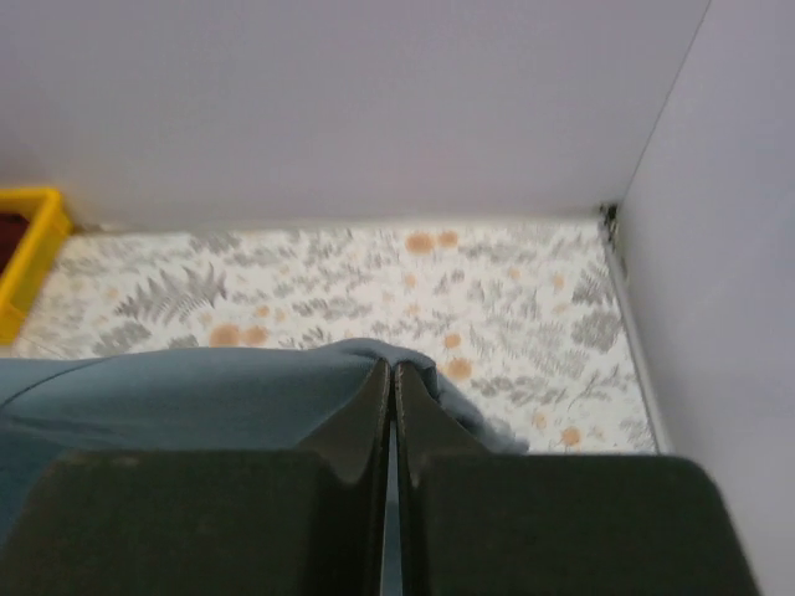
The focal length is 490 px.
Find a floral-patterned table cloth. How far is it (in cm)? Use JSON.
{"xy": [512, 304], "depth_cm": 62.6}
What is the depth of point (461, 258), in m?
0.673
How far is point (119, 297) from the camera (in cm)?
67.5
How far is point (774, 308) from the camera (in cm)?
39.6
